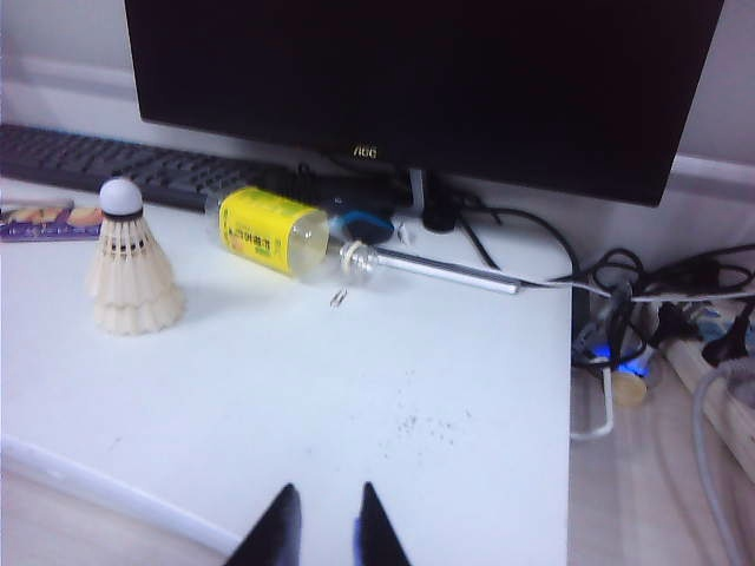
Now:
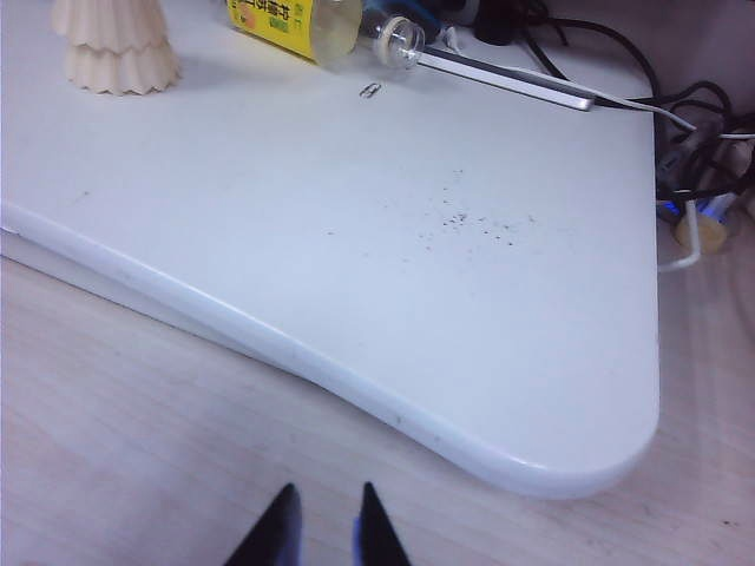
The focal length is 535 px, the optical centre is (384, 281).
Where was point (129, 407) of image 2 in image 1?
out of view
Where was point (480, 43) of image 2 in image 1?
[428, 232]
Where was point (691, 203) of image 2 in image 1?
[607, 370]
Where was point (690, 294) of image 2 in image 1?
[618, 450]
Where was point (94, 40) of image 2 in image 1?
[119, 299]
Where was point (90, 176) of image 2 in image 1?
[118, 421]
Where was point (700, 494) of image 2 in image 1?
out of view
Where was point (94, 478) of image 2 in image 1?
out of view
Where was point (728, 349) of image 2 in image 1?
[651, 502]
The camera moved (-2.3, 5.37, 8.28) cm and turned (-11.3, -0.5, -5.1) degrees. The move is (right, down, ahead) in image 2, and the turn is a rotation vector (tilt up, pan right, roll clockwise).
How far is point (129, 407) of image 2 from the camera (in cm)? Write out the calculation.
In image 1: out of view, so can't triangulate
Depth ≈ 23.0 cm
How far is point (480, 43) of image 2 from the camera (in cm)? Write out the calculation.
In image 1: (428, 232)
Lens distortion: small
With the camera's turn undone = (428, 232) rotated by (11.3, 0.5, 5.1) degrees = (444, 127)
Disparity in y = 127 − 43 = 84 px
Pixels from centre = 127 − 281 = -154 px
Depth = (focal length × move down − pixels from centre × move ahead) / disparity = (535 × 5.37 − (-154) × 8.28) / 84 = (2872.95 − (-1275.12)) / 84 = 4148.07 / 84 = 49.4 cm
